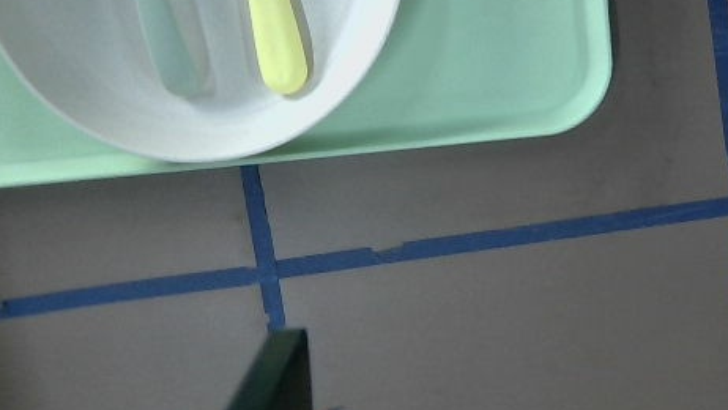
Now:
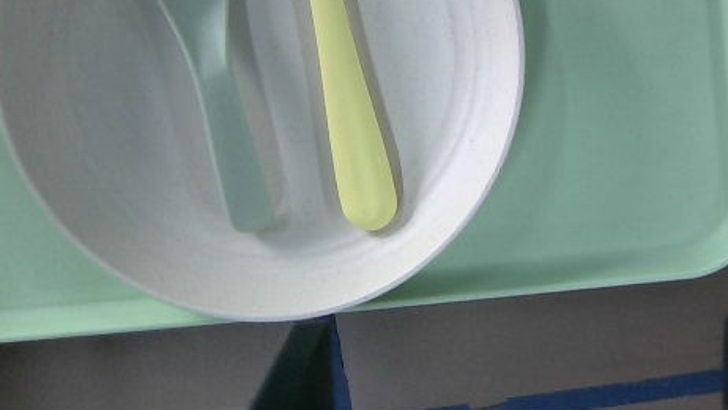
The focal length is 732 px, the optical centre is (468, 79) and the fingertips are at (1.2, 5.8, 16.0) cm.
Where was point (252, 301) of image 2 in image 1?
[187, 148]
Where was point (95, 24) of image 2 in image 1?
out of view
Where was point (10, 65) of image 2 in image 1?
out of view
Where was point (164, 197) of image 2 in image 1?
[111, 66]
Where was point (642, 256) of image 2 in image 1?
[513, 119]
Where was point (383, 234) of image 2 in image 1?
[295, 97]
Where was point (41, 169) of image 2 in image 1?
[10, 37]
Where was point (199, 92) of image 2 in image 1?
out of view
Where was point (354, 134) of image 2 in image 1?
[271, 14]
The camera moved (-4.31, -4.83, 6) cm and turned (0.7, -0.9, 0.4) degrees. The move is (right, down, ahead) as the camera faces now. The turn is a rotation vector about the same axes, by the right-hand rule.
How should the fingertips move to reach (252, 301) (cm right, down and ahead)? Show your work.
Match in image 1: (187, 148)
Lens distortion: small
With the camera's turn undone = (187, 148) rotated by (-0.7, 0.9, -0.4) degrees = (200, 159)
Shift in y = 159 - 301 = -142 px
Pixels from centre = 159 - 79 = 80 px
Depth = (focal length * move down - pixels from centre * move ahead) / shift = (732 * (-4.83) - 80 * 6) / (-142) = (-3535.56 - 480) / (-142) = -4015.56 / (-142) = 28.3 cm
Right of the camera = (x - centre x) * depth / focal length = (252 - 468) * 28.3 / 732 = -8.4 cm
Down from the camera = (y - centre y) * depth / focal length = (301 - 79) * 28.3 / 732 = 8.6 cm
From the fingertips = (right, down, depth) - fingertips = (-8.4, 8.6, 28.3) - (1.2, 5.8, 16.0) = (-9.6, 2.8, 12.3) cm
If I closed now, would that point be between the fingertips? no
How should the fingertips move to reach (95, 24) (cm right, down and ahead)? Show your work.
Match in image 1: out of view, so can't triangulate
Estimated depth: about 28.8 cm
Right of the camera = (x - centre x) * depth / focal length = (95 - 468) * 28.8 / 732 = -14.7 cm
Down from the camera = (y - centre y) * depth / focal length = (24 - 79) * 28.8 / 732 = -2.2 cm
From the fingertips = (right, down, depth) - fingertips = (-14.7, -2.2, 28.8) - (1.2, 5.8, 16.0) = (-15.9, -8.0, 12.8) cm
If I closed now, would that point be between the fingertips? no
